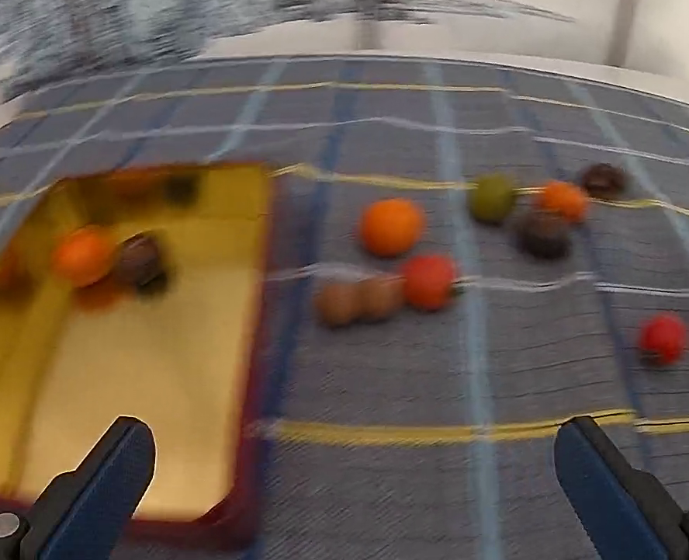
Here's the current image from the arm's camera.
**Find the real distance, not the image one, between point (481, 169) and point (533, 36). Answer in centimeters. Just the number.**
54.3

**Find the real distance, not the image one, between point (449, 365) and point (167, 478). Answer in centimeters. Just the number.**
15.9

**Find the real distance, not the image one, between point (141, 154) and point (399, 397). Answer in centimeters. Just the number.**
35.2

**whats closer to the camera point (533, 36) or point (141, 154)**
point (141, 154)

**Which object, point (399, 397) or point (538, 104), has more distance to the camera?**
point (538, 104)

